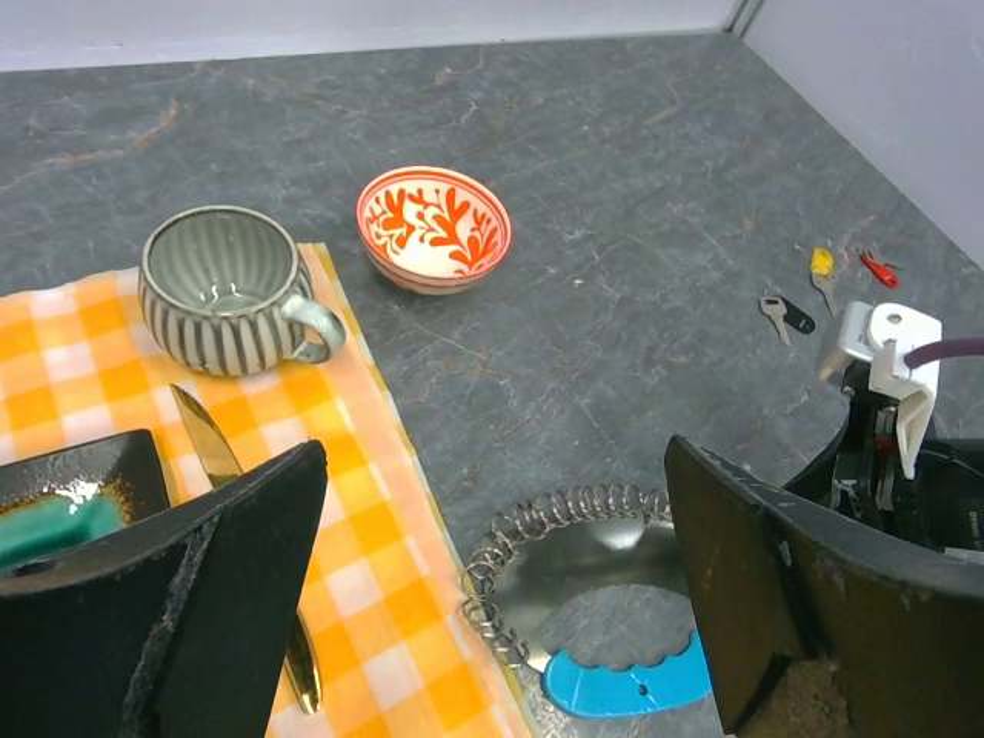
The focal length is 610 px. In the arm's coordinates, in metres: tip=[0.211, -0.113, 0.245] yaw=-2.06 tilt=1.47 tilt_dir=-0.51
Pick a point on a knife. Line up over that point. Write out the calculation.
Knife: at (212, 449)
Spot straight below the gripper: (409, 629)
Offset right in the picture: about -0.129 m
Offset up in the picture: about 0.097 m
Picture right, in the arm's axes = (cos(yaw), sin(yaw)) = (cos(-2.06), sin(-2.06)) = (-0.470, -0.883)
Picture up, in the arm's axes = (-sin(yaw), cos(yaw)) = (0.883, -0.470)
Move = offset right * picture right + offset up * picture up = -0.129 * (-0.470, -0.883) + 0.097 * (0.883, -0.470) = (0.146, 0.068) m
Target = tip + move = (0.211, -0.113) + (0.146, 0.068) = (0.357, -0.045) m
Distance to move = sqrt(0.146^2 + 0.068^2) = 0.161 m
Already lined up (within 0.02 m)? 0.161 >= 0.02, so no
